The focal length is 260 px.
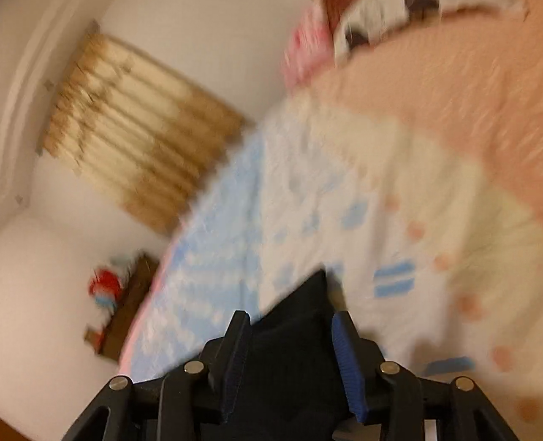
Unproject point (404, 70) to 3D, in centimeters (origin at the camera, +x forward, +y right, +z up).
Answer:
(26.3, 16.4, 20.0)

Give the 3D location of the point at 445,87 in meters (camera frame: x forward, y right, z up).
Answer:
(0.173, 0.151, 0.127)

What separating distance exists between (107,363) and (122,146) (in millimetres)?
2170

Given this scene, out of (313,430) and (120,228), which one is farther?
(120,228)

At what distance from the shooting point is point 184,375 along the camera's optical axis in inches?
2.59

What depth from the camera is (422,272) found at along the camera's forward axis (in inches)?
4.74

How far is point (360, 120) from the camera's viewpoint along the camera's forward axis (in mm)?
296

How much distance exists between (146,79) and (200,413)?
258.2 centimetres

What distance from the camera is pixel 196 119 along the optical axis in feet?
7.029

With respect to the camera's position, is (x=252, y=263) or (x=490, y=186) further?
(x=252, y=263)

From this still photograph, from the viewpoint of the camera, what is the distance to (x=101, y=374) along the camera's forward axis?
1820 mm

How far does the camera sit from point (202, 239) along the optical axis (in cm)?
73.4

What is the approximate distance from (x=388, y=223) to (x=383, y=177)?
0.045 metres

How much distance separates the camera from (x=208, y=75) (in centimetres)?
200.7

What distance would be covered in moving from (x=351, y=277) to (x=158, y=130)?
2.452 metres

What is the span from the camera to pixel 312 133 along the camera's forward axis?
0.444 metres

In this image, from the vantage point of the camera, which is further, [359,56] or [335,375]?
[359,56]

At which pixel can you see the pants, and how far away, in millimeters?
(291, 382), 127 millimeters
